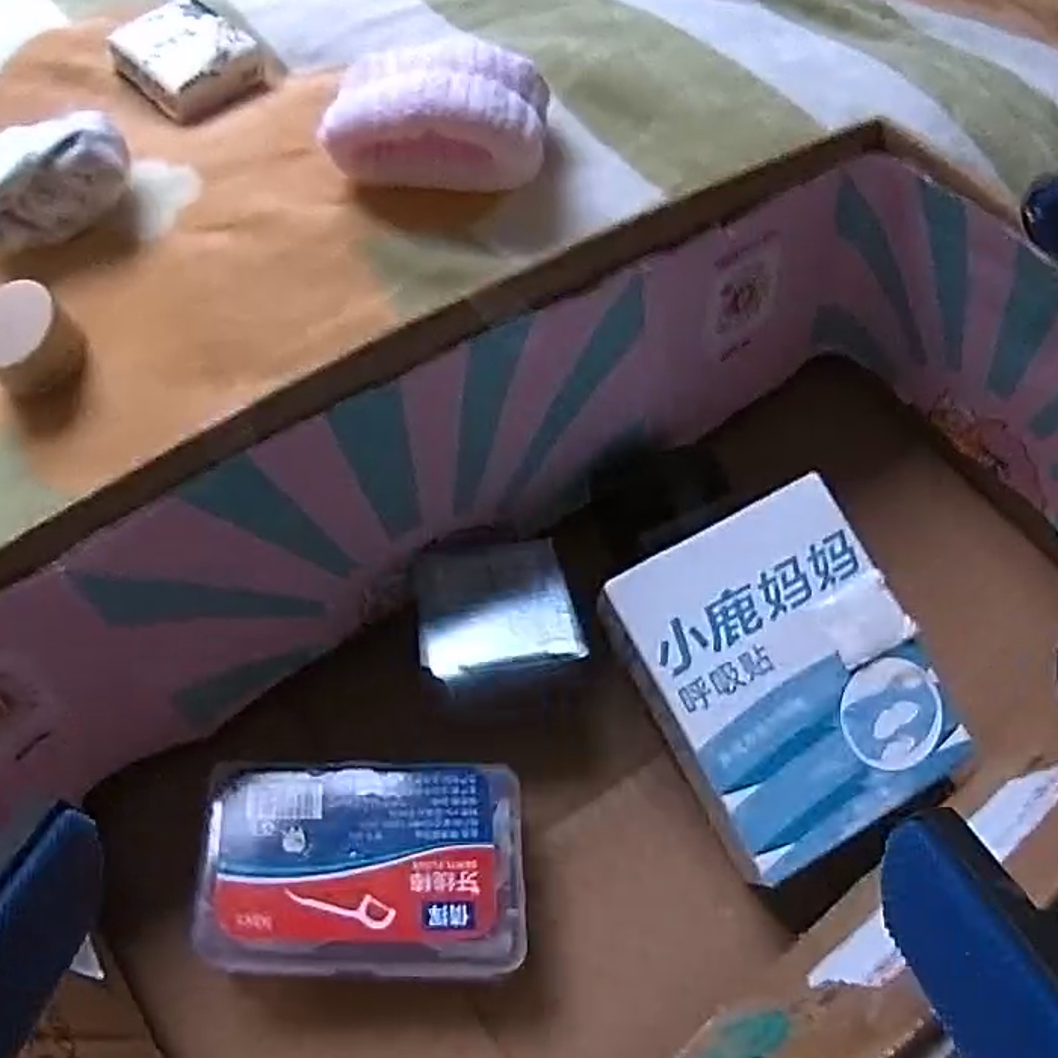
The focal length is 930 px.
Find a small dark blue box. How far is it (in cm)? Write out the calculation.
Location: (504, 611)
Opposite edges: (416, 635), (572, 598)
Size in pixels = sqrt((572 - 416)^2 + (635 - 598)^2) = 160 px
Actual size ≈ 4.1 cm
Distance = focal length * actual size / size in pixels = 930 * 4.1 / 160 = 23.8 cm
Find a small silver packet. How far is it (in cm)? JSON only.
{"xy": [189, 52], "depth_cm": 34.8}
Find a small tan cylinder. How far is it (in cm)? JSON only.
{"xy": [23, 334], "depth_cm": 27.7}
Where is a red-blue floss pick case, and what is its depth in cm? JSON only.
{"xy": [368, 871], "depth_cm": 21.2}
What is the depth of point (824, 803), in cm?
21.7
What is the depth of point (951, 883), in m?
0.09
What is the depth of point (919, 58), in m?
0.36
